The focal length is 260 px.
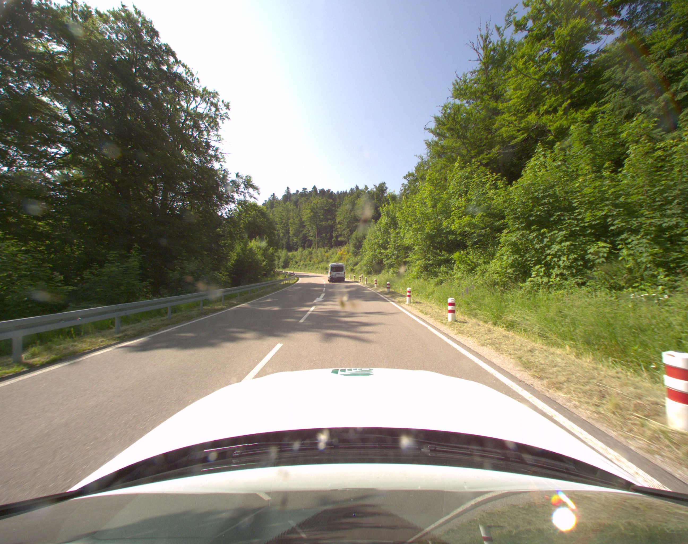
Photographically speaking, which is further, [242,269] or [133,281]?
[242,269]

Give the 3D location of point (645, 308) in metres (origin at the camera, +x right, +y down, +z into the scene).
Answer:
(5.54, 0.70, 4.80)

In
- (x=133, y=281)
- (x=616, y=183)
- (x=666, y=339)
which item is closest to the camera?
(x=666, y=339)

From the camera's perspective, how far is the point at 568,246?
8.21 m

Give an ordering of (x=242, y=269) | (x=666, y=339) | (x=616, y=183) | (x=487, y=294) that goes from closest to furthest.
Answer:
(x=666, y=339), (x=616, y=183), (x=487, y=294), (x=242, y=269)

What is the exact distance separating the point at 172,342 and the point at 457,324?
6.99m

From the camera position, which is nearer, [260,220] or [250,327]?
[250,327]

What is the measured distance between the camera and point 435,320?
7789 mm

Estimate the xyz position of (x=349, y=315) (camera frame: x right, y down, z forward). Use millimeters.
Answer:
(12, 1555, 9047)

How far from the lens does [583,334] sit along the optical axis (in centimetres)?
511

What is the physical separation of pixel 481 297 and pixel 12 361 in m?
12.7

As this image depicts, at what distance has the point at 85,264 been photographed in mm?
16713

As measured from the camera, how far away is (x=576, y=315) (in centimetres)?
538

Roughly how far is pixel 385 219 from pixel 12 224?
30.4 metres

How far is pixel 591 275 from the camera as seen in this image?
7.37m

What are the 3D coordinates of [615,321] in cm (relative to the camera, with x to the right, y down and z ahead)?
(505, 94, 487)

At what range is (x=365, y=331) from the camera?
6.58 m

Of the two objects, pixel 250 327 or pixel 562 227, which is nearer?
pixel 250 327

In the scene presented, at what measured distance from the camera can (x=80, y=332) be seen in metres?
7.25

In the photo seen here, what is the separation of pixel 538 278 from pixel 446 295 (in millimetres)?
4386

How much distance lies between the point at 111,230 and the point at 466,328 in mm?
25532

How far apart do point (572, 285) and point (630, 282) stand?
144 cm

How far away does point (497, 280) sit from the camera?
9.82 m
